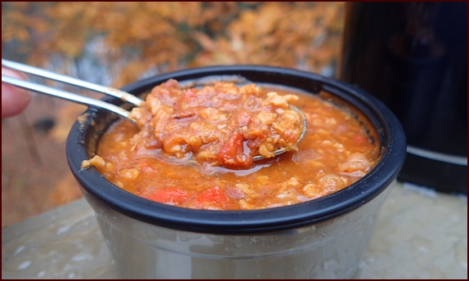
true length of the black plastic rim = 11 centimetres.
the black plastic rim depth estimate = 17 centimetres.
